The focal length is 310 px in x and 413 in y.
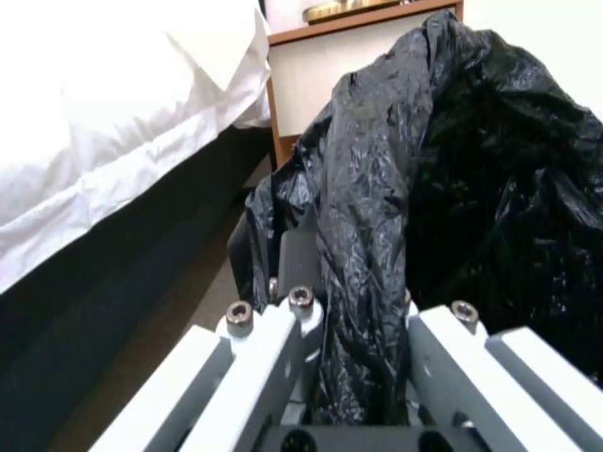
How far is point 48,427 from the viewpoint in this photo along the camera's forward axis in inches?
12.69

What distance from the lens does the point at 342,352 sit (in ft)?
0.291

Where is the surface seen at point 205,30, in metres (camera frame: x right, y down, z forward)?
(-0.134, -0.208, 0.433)

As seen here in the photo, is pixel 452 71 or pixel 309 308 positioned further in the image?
pixel 452 71

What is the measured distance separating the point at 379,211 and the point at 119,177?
0.340 metres

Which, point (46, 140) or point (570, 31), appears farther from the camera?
point (570, 31)

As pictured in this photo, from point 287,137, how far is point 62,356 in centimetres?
51.8

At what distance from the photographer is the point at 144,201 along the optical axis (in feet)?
1.456

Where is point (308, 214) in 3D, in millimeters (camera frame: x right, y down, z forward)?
(4, -4, 129)

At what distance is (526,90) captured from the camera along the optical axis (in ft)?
0.454

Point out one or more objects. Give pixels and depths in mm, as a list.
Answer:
- black liner bag (389, 206): 95 mm

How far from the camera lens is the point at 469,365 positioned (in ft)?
0.227

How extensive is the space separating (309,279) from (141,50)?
0.373 meters

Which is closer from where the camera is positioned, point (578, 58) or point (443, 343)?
point (443, 343)

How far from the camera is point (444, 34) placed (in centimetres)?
13.0

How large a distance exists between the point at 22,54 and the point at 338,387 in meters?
0.317

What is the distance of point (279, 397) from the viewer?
7.7cm

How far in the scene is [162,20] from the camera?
404 mm
